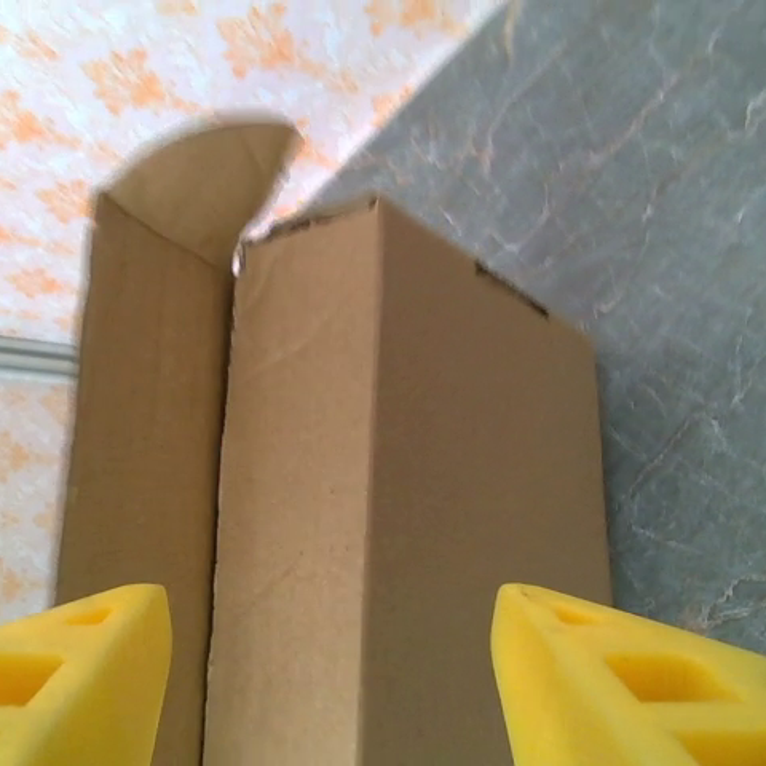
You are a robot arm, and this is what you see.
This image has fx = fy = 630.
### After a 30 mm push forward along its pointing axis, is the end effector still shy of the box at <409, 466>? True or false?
True.

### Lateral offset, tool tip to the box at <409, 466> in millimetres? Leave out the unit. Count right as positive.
20

